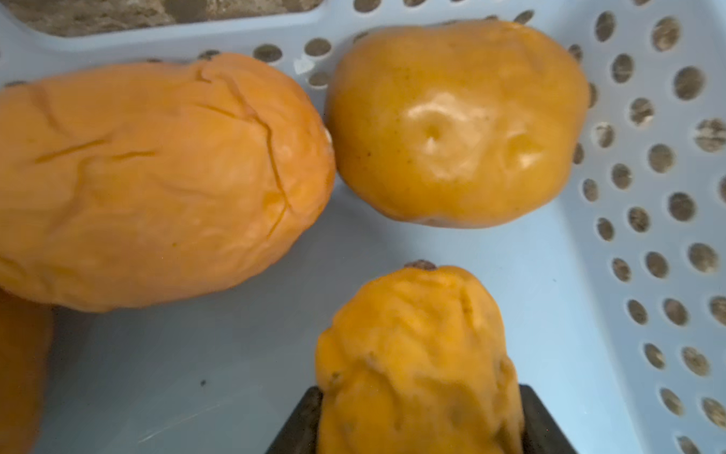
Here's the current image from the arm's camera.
Checking pixel (679, 9) against pixel (618, 346), the farther from the camera turns out to be pixel (618, 346).
Pixel (309, 442) and pixel (510, 341) differ in depth, and the closer of them is pixel (309, 442).
Along the camera's viewing axis, pixel (517, 338) is 13.3 centimetres out.
